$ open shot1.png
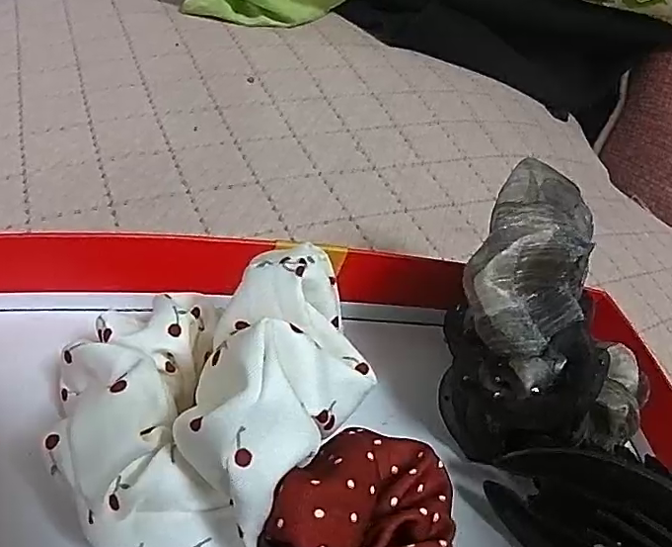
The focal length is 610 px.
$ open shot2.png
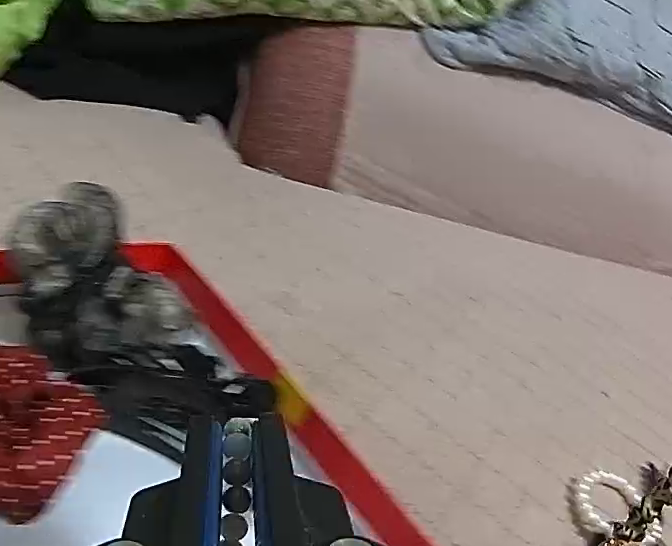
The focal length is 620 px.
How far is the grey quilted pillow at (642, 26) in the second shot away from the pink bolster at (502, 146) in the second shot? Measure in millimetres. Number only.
300
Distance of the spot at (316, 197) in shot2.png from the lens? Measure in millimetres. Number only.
609
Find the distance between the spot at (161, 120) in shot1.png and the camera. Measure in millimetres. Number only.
300
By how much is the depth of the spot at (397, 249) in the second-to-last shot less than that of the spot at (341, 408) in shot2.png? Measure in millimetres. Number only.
71
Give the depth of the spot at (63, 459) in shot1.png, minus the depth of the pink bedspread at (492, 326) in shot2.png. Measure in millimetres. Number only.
-380
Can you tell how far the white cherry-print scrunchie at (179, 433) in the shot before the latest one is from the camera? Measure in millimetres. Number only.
114
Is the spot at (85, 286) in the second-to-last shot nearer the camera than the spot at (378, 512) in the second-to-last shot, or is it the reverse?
spot at (378, 512) in the second-to-last shot
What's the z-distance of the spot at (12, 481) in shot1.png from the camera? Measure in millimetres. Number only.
130
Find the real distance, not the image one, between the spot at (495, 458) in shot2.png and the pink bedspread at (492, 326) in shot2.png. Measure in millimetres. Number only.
157
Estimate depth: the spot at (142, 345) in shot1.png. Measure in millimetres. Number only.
136
